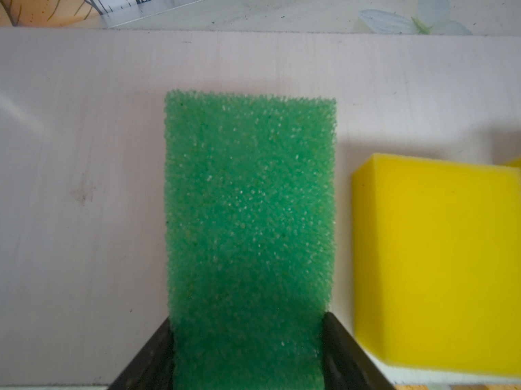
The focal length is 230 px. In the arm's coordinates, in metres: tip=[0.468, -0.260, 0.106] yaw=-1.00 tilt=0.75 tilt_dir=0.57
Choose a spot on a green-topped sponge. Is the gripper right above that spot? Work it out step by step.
Green-topped sponge: at (249, 213)
Spot straight below the gripper: (250, 329)
Offset right in the picture ~ 0.000 m
Offset up in the picture ~ 0.041 m
Picture right, in the arm's axes = (cos(yaw), sin(yaw)) = (cos(-1.00), sin(-1.00)) = (0.540, -0.841)
Picture up, in the arm's axes = (-sin(yaw), cos(yaw)) = (0.841, 0.540)
Move = offset right * picture right + offset up * picture up = 0.000 * (0.540, -0.841) + 0.041 * (0.841, 0.540) = (0.034, 0.022) m
New position = tip + move = (0.468, -0.260) + (0.034, 0.022) = (0.502, -0.238) m
Length of the move = sqrt(0.034**2 + 0.022**2) = 0.040 m
Lined up (within 0.02 m)? 0.040 >= 0.02, so no
